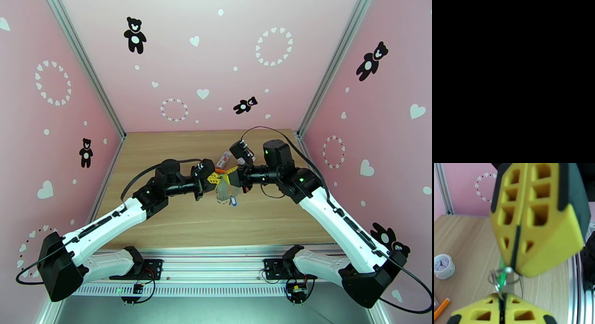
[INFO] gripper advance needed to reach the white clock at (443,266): 28.1 cm.
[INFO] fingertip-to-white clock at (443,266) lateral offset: Left 21.0 cm.
